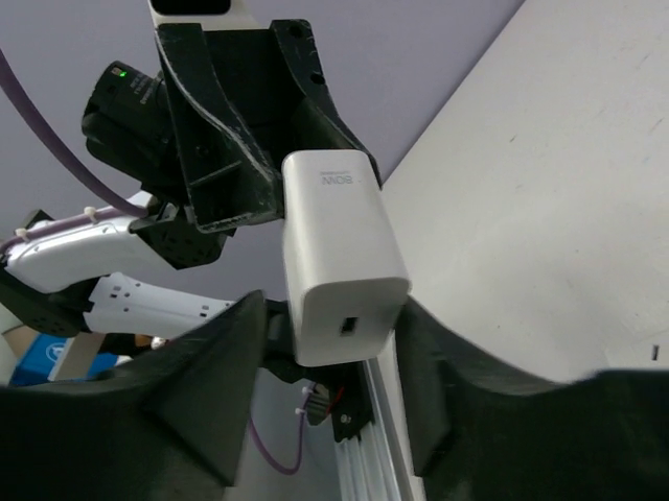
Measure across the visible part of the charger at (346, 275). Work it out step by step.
Physical size ≈ 7.1 cm
Edge pixels: (332, 150), (357, 360)
Apparent size = sqrt((357 - 332)^2 + (360 - 150)^2) = 211 px
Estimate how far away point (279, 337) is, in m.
0.493
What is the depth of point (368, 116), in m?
0.695
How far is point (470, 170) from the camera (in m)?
0.546
